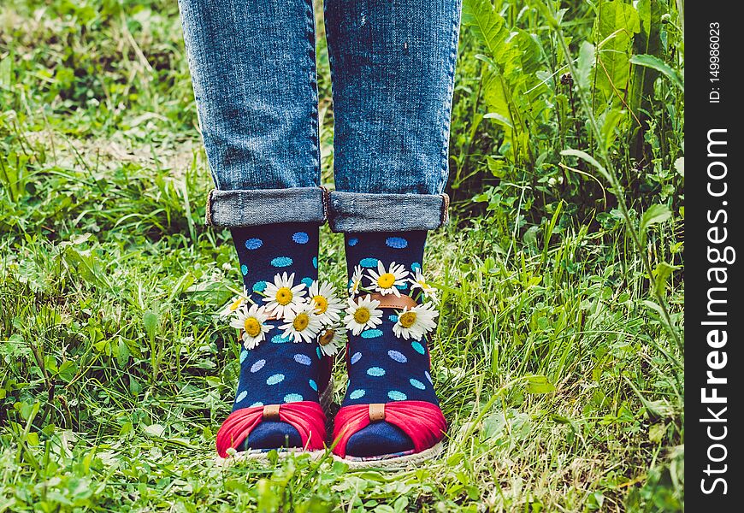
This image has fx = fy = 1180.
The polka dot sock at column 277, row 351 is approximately 0.08 metres in width.
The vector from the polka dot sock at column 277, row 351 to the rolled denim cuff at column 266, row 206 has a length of 0.15 metres.
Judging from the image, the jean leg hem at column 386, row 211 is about 0.12 metres long.
